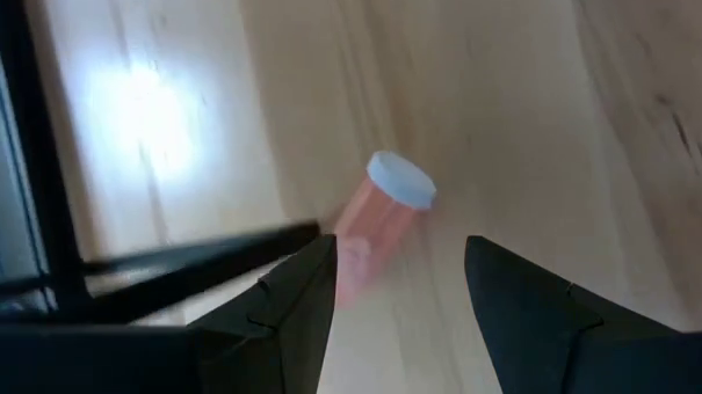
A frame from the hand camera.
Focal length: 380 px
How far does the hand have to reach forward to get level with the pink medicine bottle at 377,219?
4.2 centimeters

